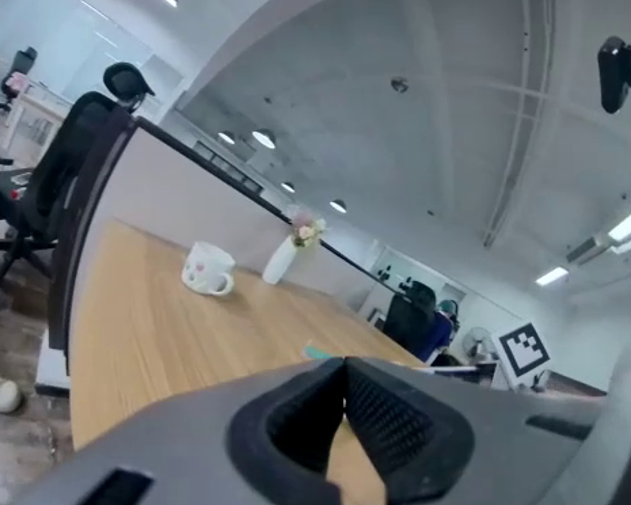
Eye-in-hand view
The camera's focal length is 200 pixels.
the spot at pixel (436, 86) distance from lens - 6 feet.
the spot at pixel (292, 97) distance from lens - 12 feet.
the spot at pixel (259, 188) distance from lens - 21 feet.
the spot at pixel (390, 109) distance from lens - 9 feet.
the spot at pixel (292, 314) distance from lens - 2 feet.
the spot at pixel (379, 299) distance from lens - 6 feet.
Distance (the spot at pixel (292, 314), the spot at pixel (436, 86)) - 10 feet.
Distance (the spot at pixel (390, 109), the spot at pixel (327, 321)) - 11 feet.
